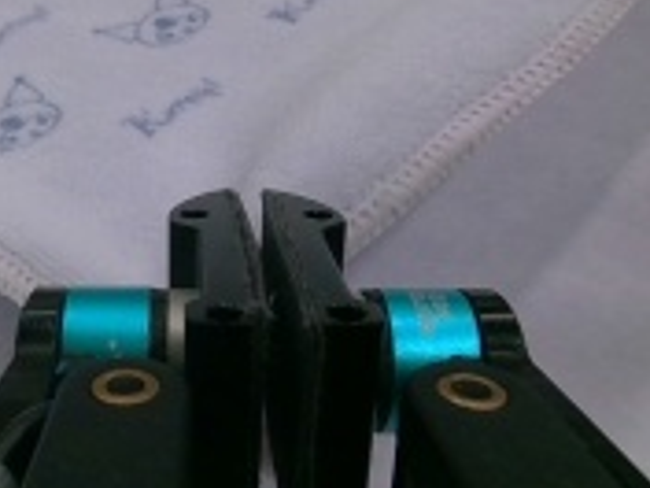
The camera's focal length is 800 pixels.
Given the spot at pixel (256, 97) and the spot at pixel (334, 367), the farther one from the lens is the spot at pixel (256, 97).
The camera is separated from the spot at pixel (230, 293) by 8.7 centimetres.
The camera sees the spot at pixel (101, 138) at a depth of 19.3 centimetres.
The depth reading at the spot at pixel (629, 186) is 21.9 centimetres.
